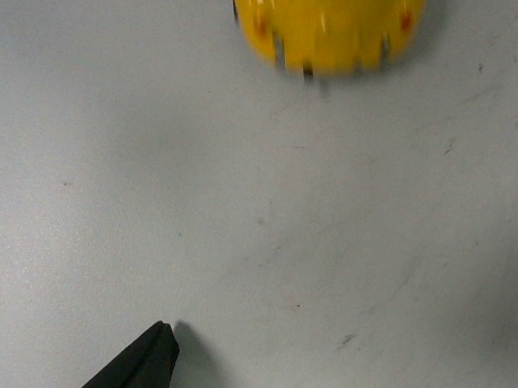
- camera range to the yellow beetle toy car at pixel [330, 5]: 0.09m
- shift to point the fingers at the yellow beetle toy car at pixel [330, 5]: left by 0.00m and up by 0.06m
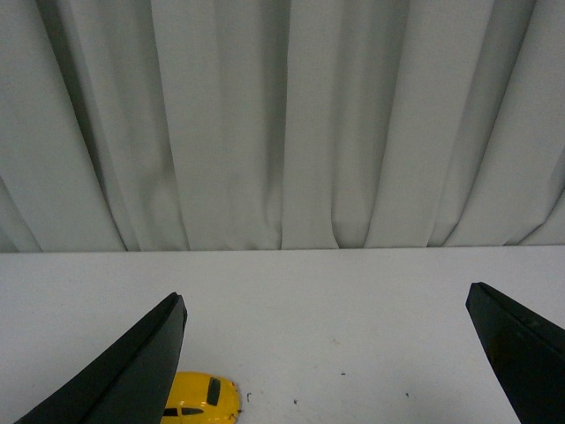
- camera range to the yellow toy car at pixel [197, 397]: 0.32m
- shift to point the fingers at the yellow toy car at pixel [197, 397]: left by 0.09m and down by 0.24m
